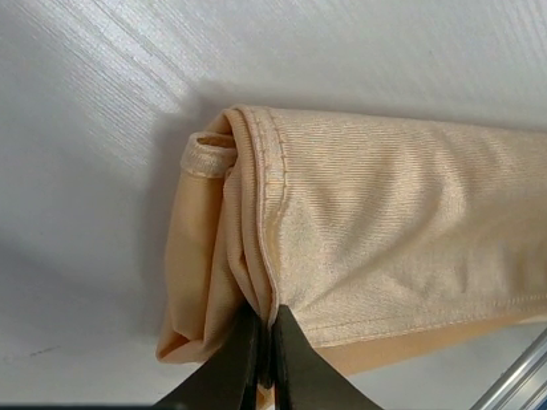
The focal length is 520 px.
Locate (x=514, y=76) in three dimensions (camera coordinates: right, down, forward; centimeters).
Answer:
(7.8, -4.2, 17.3)

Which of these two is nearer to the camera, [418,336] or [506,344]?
[418,336]

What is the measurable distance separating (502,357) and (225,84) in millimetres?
213

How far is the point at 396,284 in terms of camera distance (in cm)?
17.2

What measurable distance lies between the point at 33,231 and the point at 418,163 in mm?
106

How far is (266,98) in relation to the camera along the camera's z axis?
0.439ft

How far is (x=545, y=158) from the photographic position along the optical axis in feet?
0.60

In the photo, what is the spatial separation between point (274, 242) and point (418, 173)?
5.0 cm

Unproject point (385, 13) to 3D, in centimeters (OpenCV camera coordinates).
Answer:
(2.9, -4.9, 14.0)

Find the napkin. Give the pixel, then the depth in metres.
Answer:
(448, 238), 0.174 metres

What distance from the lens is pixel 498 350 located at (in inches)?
10.01

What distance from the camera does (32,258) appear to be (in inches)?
4.80

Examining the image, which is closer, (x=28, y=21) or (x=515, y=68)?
(x=28, y=21)

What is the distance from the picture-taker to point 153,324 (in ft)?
0.48

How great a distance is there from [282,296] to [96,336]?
52mm

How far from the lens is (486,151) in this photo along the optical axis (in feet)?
0.55

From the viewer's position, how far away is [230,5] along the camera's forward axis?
4.72 inches
